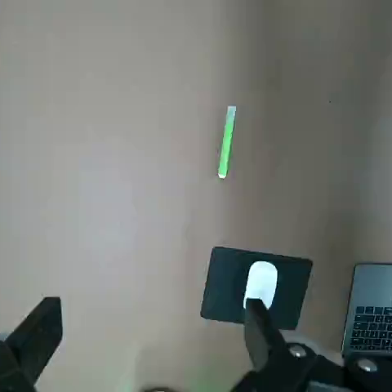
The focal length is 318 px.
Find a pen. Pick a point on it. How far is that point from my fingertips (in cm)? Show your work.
Where the fingertips would meet: pixel (155, 303), depth: about 15.6 cm
Pen: pixel (225, 142), depth: about 58.8 cm
Ahead = object depth - fingertip depth = 58.8 - 15.6 = 43.2 cm
Right of the fingertips: about 10.8 cm
Down from the fingertips: about -15.8 cm
Distance = sqrt(ahead^2 + right^2 + down^2) = sqrt(43.2^2 + 10.8^2 + (-15.8)^2) = 47.2 cm
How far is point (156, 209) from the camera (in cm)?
62.8
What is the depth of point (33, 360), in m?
0.113
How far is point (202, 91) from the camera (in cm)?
58.2
